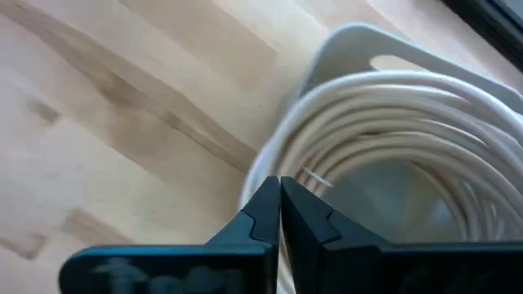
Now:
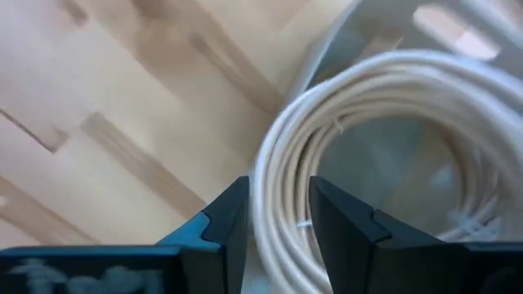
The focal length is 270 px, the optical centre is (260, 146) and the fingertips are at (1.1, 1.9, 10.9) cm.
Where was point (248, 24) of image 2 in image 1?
[217, 94]
